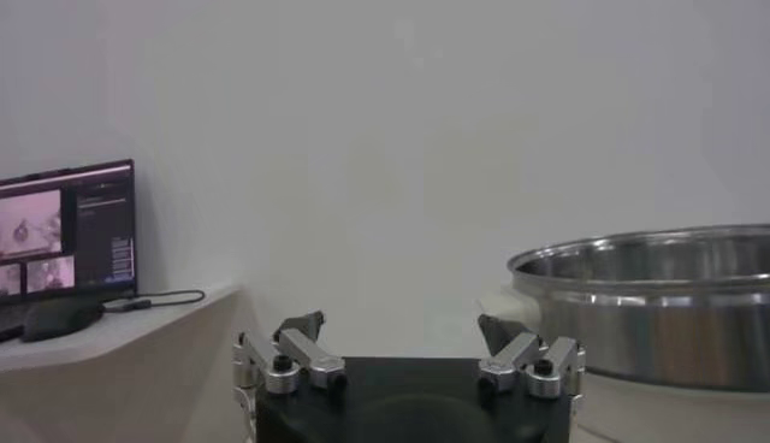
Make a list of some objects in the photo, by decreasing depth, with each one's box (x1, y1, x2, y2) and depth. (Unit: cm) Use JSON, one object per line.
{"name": "black laptop", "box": [0, 160, 137, 339], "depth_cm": 72.5}
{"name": "black cable", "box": [105, 289, 206, 313], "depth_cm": 57.2}
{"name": "black computer mouse", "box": [20, 299, 105, 342], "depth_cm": 47.0}
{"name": "stainless steel pot", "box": [509, 225, 770, 392], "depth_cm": 26.7}

